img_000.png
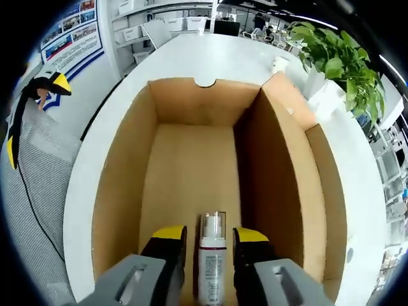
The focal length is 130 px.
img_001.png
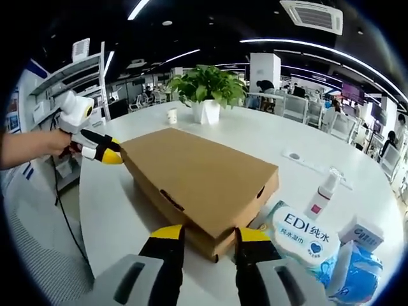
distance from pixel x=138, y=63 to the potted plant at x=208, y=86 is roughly 256.7 inches
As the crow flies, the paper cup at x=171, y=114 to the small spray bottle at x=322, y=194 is 28.1 inches.
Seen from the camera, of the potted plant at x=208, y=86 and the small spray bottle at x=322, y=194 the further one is the potted plant.
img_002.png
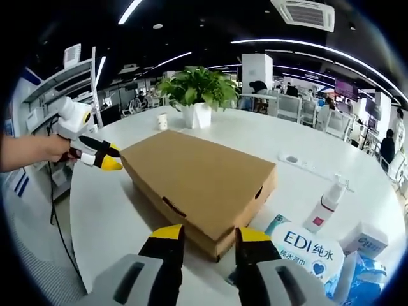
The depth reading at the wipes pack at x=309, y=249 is 3.8 inches.
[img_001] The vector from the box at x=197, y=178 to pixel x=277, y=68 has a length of 242.7 inches.
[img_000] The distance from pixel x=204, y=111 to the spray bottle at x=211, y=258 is 7.6 inches.
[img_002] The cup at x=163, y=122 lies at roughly 25.4 inches from the camera.
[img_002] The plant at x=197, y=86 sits 20.0 inches from the camera.
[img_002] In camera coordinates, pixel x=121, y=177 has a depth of 13.2 inches.
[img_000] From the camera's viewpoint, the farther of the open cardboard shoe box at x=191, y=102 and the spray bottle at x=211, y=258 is the open cardboard shoe box.
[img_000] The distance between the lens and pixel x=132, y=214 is 4.9 inches.
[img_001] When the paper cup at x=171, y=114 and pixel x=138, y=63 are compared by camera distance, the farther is pixel x=138, y=63.
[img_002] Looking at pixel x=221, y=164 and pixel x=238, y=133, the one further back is pixel x=238, y=133.
